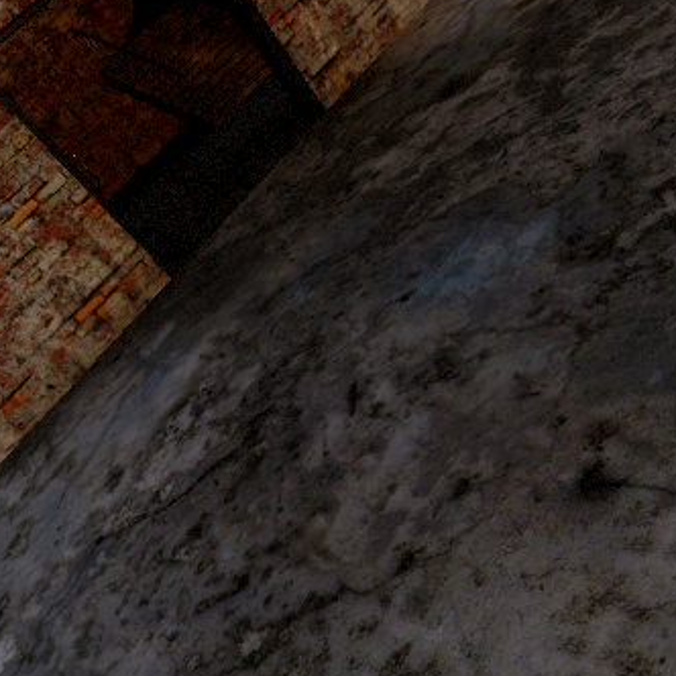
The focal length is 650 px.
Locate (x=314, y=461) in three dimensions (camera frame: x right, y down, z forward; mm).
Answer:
(-95, 500, 2534)

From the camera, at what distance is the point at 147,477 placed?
338 centimetres

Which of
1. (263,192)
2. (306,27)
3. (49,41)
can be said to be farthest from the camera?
(49,41)

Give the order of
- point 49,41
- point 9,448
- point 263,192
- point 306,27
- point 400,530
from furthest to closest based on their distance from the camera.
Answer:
point 49,41, point 306,27, point 263,192, point 9,448, point 400,530

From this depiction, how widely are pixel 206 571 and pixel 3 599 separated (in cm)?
172

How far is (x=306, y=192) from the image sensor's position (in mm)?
5350

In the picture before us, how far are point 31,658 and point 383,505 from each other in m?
1.90

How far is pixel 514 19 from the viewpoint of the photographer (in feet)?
16.9

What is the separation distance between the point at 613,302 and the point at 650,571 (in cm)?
100

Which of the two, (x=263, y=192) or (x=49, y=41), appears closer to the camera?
(x=263, y=192)

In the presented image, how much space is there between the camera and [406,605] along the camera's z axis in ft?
5.69

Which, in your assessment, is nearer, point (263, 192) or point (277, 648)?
point (277, 648)

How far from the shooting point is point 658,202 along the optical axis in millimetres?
2410

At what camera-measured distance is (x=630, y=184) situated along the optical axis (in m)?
2.61

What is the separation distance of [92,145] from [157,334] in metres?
10.7

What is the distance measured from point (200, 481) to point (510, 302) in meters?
1.60

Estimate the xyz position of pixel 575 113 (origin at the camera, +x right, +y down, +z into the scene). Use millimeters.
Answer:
(1146, -1058, 3364)

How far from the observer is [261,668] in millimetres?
1880

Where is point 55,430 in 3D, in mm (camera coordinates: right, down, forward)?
(-2217, 752, 5024)

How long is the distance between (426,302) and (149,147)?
13.5 metres

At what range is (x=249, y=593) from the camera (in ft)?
7.15

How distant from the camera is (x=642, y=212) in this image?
2.42m

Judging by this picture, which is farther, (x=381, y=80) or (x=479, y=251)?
(x=381, y=80)
